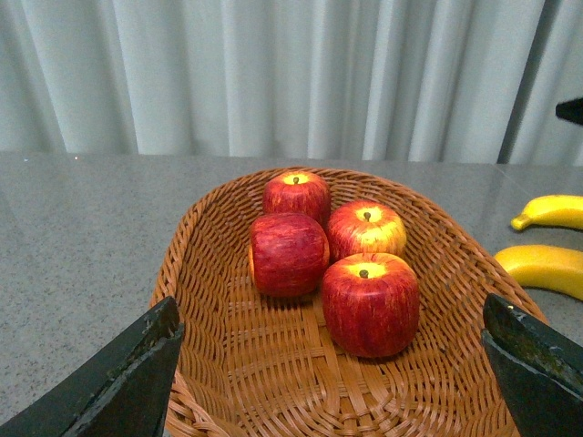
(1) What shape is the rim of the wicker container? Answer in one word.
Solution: Round
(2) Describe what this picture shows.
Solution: A wicker basket holding four red apples sits on a gray speckled surface, with yellow bananas to the right and dark gripper fingers at the edges of the view.
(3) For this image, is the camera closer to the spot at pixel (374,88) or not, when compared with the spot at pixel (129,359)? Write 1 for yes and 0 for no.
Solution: 0
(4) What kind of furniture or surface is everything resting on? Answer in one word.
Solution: Table
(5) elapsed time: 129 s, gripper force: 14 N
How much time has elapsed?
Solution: The elapsed time is 129 s.
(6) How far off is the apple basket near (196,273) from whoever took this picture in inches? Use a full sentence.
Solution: The apple basket near (196,273) lies at roughly 11.1 inches from the camera.
